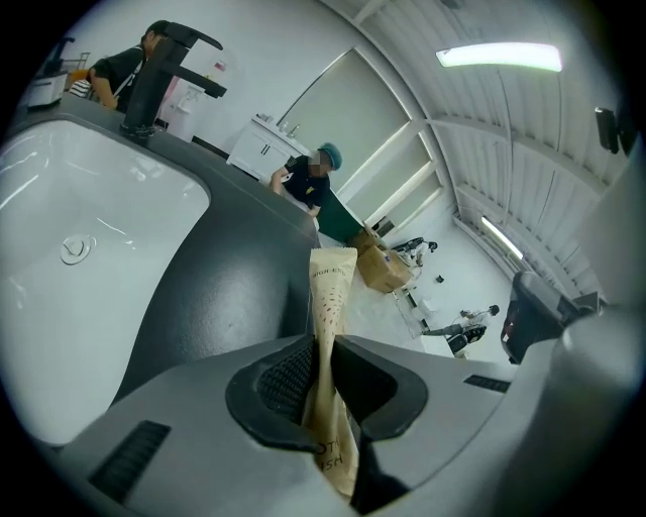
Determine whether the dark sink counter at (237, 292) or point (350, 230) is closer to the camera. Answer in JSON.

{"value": "dark sink counter at (237, 292)"}

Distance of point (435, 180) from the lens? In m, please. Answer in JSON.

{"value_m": 2.89}

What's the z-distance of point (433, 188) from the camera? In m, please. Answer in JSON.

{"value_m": 3.03}

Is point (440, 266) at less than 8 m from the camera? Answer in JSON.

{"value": true}

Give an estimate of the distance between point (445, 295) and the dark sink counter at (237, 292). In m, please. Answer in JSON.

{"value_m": 4.70}

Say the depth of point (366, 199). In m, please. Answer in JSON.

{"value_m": 3.03}

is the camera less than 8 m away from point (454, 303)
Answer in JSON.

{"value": true}

